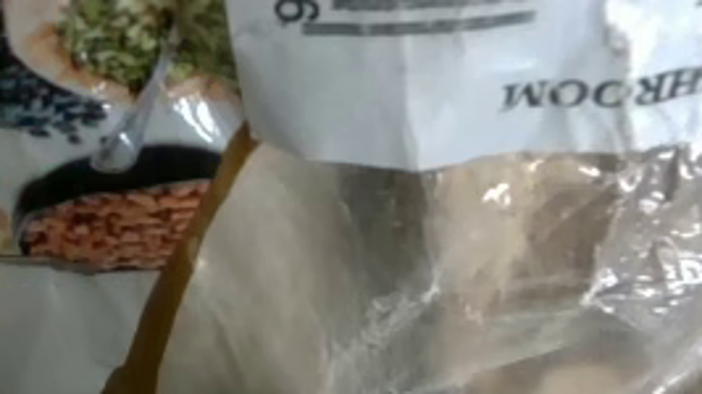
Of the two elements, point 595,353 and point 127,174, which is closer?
point 127,174

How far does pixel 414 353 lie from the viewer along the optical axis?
0.346 ft

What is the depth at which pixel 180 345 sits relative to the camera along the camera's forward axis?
0.262 ft

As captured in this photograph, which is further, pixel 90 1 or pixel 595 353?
pixel 595 353

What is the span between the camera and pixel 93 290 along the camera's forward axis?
0.07m

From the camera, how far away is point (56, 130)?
0.06m

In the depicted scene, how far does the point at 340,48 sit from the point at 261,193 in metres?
0.02

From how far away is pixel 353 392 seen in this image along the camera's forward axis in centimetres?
10.1

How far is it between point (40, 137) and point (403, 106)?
0.108 ft

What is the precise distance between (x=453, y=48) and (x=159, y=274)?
0.109ft

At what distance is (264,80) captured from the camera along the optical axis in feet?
0.25

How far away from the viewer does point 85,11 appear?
0.06m

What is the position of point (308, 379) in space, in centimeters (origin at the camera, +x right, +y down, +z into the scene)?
(-0.5, 2.0, 9.3)

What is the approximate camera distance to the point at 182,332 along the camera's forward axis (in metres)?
0.08

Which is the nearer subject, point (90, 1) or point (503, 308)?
point (90, 1)

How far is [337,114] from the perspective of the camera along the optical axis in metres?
0.08

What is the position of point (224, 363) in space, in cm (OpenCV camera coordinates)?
(-1.3, 1.6, 8.4)

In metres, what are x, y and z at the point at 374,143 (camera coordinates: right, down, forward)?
(0.002, -0.005, 0.081)

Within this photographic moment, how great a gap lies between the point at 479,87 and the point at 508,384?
5.5 centimetres
